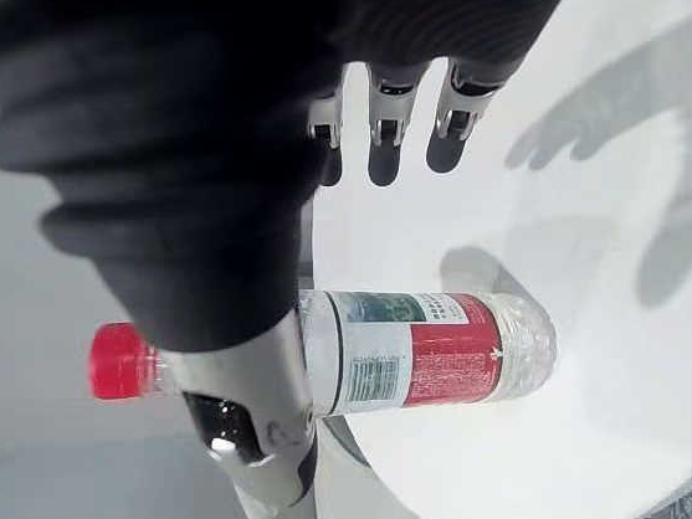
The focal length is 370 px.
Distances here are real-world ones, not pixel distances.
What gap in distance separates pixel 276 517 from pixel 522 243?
0.178 meters

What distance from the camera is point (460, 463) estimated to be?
0.797ft

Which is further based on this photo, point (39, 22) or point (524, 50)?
point (524, 50)

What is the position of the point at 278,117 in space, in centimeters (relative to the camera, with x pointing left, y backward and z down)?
(0.8, -4.7, -1.8)

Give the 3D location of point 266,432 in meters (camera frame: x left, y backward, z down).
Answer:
(0.015, -0.067, 0.032)

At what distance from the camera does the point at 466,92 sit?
0.129 metres

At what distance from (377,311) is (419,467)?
170mm

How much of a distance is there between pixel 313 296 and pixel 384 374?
0.163ft

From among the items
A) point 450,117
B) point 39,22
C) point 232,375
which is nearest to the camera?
point 39,22

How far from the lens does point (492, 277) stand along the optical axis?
224mm

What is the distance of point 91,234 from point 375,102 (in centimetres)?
12.9

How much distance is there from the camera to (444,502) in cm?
25.4

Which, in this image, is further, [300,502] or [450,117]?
[450,117]

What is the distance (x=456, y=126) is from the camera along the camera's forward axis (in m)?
0.153

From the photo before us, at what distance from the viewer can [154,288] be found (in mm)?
51

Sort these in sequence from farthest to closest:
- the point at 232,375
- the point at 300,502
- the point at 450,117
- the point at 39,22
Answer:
1. the point at 450,117
2. the point at 300,502
3. the point at 232,375
4. the point at 39,22

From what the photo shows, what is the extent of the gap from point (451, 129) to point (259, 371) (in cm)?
13.1

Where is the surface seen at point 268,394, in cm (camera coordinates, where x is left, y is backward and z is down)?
(1.3, -6.4, 2.3)

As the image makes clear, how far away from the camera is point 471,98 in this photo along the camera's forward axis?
13.2cm

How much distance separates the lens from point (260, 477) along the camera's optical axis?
7.2 centimetres

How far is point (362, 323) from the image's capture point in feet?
0.575

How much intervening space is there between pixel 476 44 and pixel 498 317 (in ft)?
0.505

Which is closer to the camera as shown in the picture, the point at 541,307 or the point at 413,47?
the point at 413,47
